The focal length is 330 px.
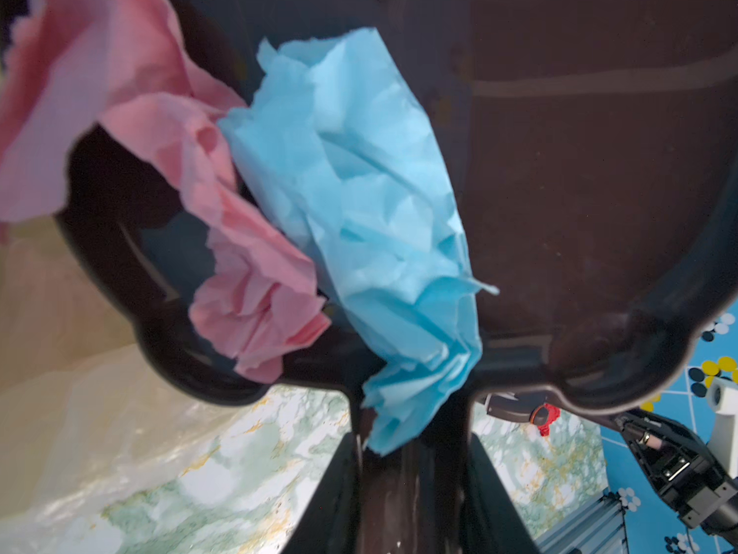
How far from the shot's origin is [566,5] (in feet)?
0.20

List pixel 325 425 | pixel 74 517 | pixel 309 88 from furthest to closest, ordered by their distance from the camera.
pixel 325 425 → pixel 74 517 → pixel 309 88

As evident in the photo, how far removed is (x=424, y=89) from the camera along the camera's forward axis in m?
0.07

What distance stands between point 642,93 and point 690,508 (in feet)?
1.45

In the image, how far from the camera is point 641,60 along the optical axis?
0.06 metres

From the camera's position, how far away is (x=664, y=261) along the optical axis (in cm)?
7.2

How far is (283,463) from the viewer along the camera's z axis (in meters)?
0.39

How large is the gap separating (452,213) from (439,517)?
5.8 centimetres

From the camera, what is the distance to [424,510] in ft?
0.23

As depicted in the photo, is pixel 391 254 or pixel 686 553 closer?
pixel 391 254

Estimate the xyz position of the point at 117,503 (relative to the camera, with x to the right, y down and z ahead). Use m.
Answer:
(-0.212, 0.180, 0.323)

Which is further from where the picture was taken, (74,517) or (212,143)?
(74,517)

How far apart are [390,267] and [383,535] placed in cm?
4.7

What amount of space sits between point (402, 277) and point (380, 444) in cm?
3.5

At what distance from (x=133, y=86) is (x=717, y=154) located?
12.3cm

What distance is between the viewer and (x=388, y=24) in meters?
0.07

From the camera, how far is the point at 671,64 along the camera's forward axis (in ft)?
0.20

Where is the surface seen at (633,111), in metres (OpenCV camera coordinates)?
(0.059, -0.035, 0.066)

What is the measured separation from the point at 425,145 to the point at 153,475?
1.274 ft

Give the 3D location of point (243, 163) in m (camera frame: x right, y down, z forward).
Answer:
(-0.024, -0.021, 0.066)

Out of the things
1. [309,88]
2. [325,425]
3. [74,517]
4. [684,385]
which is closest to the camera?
[309,88]

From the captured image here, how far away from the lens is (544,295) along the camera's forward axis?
81 millimetres

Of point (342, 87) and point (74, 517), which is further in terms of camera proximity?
point (74, 517)
